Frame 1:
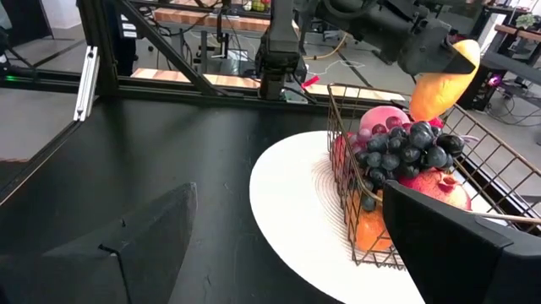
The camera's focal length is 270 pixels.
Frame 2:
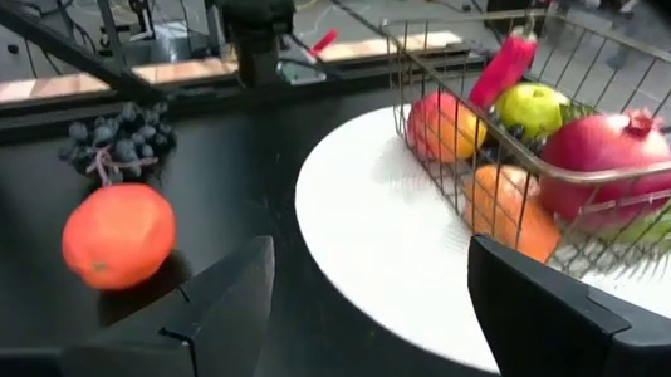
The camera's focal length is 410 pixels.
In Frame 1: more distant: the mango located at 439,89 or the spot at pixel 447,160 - The mango located at 439,89.
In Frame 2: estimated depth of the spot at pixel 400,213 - 14.3 inches.
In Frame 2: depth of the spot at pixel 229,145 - 17.9 inches.
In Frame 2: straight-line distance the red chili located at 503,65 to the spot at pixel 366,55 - 11.4 inches.
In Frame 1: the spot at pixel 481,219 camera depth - 2.8 inches.
